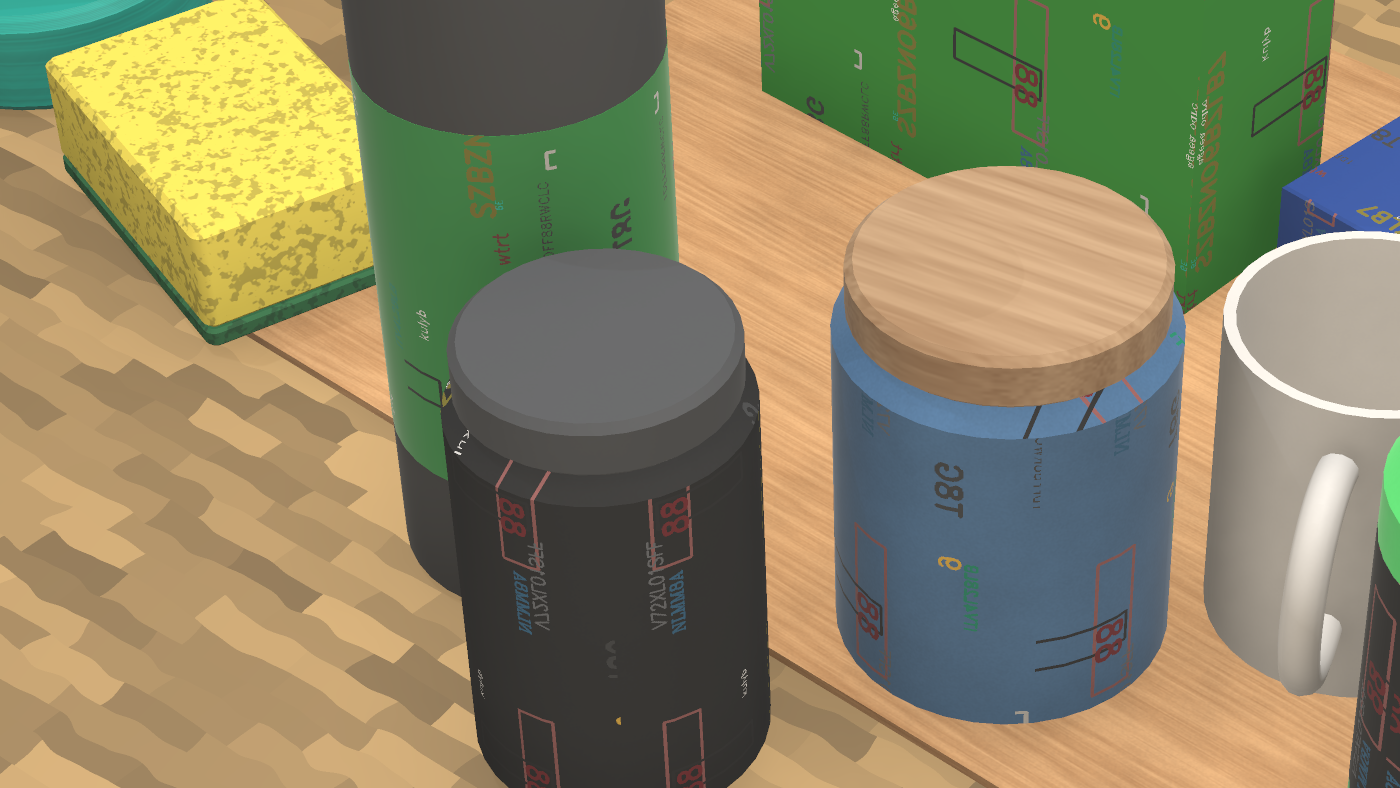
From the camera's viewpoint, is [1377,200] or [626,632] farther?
[1377,200]

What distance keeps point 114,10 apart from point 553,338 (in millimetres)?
339

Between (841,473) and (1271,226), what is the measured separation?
0.213 meters

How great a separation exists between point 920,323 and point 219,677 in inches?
8.45

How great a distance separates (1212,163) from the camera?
3.111ft

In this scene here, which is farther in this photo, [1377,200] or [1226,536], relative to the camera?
[1377,200]

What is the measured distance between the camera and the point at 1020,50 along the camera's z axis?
3.184 feet

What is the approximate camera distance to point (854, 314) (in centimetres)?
80.1

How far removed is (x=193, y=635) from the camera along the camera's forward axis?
89.3 cm

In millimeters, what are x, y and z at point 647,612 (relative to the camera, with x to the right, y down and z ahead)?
(-12, 50, 786)

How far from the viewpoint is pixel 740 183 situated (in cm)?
103.2

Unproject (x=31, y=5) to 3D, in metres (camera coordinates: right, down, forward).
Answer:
(-0.205, -0.119, 1.063)

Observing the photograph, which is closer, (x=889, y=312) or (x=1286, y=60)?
(x=889, y=312)

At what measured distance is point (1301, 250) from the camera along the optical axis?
0.850m

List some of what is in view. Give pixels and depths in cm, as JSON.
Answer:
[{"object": "mug", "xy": [1303, 455], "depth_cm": 81.3}]

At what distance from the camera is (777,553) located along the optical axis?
90.5cm

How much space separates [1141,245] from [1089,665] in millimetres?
105

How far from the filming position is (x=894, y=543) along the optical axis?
2.695ft
